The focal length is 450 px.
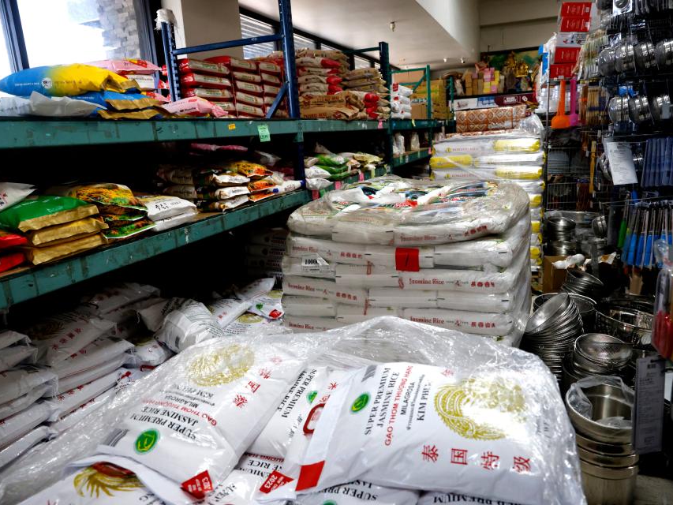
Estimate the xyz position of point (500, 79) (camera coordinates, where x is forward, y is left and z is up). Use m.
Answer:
(11.31, -4.14, 4.36)

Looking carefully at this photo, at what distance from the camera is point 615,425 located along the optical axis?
1592 millimetres

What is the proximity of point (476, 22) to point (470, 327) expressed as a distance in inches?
449

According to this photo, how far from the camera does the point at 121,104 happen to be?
5.04 feet

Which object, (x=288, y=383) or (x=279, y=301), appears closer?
(x=288, y=383)

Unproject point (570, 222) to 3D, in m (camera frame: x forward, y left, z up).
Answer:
(4.76, -2.49, 0.32)

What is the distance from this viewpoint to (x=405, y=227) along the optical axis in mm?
1726

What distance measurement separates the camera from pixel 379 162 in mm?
3974

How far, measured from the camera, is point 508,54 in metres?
11.9

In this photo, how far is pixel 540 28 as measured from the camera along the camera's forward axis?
11.5 metres

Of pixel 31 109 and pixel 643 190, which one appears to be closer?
pixel 31 109

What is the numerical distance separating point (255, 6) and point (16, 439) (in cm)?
471

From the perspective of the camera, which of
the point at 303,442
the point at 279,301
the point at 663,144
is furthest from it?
the point at 663,144

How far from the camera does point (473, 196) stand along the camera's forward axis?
2.05 metres

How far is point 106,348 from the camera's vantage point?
1.81 m

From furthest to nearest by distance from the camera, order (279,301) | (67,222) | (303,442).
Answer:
(279,301) > (67,222) > (303,442)

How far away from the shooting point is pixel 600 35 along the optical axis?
4.21m

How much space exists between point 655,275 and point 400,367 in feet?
10.2

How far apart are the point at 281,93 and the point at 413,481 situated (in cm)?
233

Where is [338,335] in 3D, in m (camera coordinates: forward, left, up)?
(1.50, -0.01, -0.28)

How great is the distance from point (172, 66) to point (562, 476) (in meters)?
3.02

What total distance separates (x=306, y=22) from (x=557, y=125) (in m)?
3.63

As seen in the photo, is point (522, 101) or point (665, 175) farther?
point (522, 101)
